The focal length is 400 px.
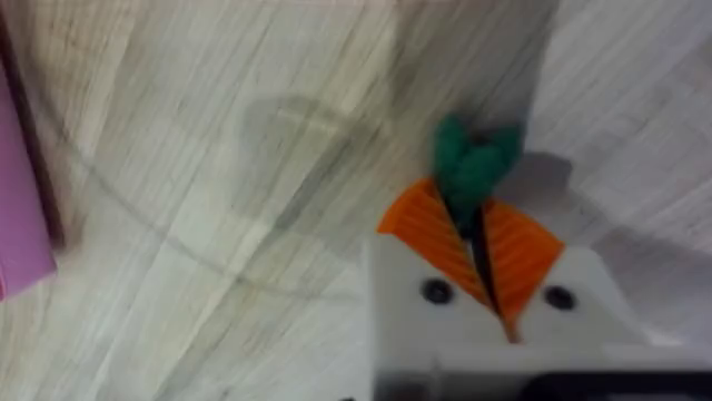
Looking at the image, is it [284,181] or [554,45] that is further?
[284,181]

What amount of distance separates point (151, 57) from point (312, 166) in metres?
0.084

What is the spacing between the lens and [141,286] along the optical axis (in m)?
0.238

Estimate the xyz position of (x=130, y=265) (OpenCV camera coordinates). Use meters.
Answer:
(-0.127, 0.035, 0.231)

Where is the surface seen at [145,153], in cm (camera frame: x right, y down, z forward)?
(-10.1, -2.5, 19.7)

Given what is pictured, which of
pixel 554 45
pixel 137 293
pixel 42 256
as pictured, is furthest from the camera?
pixel 137 293

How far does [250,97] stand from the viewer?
0.180 metres

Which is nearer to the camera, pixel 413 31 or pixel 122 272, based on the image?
pixel 413 31

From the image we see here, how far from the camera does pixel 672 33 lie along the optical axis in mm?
155

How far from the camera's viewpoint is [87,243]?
22.7 cm

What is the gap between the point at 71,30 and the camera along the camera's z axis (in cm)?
17.4

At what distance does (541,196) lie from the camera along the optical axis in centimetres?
19.1

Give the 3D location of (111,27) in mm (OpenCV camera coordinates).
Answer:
(-102, -75, 171)

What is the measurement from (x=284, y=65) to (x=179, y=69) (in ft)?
0.153

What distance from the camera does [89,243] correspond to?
0.743 feet

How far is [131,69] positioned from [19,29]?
49 mm

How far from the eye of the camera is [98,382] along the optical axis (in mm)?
283

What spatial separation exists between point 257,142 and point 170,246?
8.3 centimetres

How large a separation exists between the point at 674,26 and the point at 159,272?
26.7 cm

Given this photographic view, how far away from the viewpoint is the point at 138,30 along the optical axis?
0.561 feet

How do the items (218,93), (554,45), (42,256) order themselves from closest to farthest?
(554,45)
(218,93)
(42,256)

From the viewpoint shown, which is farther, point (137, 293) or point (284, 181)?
point (137, 293)

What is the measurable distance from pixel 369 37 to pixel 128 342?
239mm
